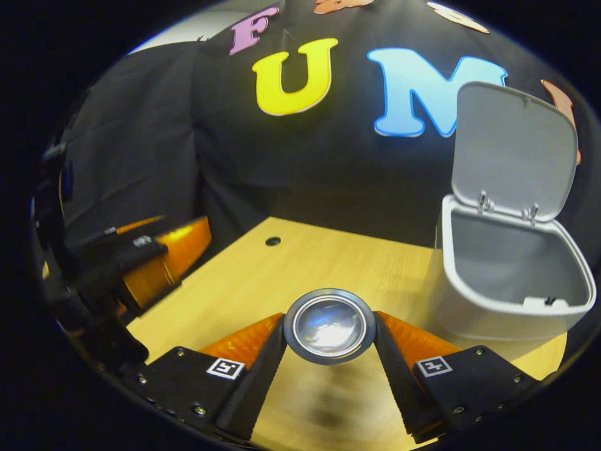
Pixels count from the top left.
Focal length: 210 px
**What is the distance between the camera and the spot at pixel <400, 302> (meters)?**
The camera is 0.350 m from the spot at pixel <400, 302>.

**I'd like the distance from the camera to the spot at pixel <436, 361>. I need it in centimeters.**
That's 5.2 cm.

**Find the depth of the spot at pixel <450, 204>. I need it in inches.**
Approximately 8.1 in.

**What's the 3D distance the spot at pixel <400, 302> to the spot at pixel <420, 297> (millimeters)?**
About 47 mm, straight-line.

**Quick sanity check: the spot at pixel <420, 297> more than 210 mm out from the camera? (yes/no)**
yes

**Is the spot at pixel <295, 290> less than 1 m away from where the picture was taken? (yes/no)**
yes

